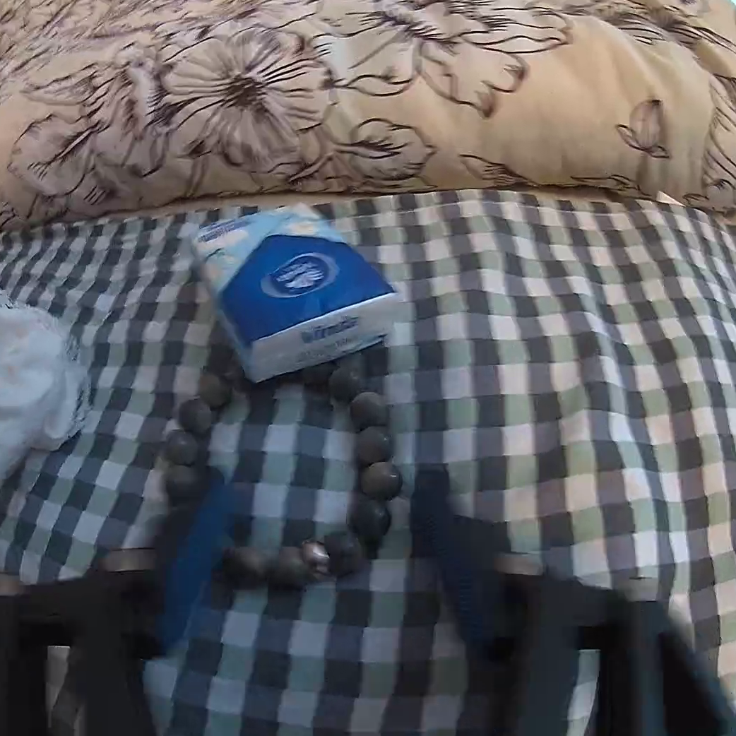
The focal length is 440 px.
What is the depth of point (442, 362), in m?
0.139
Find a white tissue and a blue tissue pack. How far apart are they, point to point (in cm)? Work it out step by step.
White tissue: at (20, 399), depth ≈ 11.7 cm
Blue tissue pack: at (298, 301), depth ≈ 13.1 cm
Difference across the image ≈ 9.6 cm
Depth difference = 13.1 − 11.7 = 1.4 cm
Total distance = √(difference across the image² + depth difference²) = √(9.6² + 1.4²) = 9.7 cm
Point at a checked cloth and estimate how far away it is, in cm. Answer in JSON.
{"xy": [640, 386], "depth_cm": 12.1}
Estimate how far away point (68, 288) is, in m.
0.188
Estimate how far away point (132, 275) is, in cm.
18.7
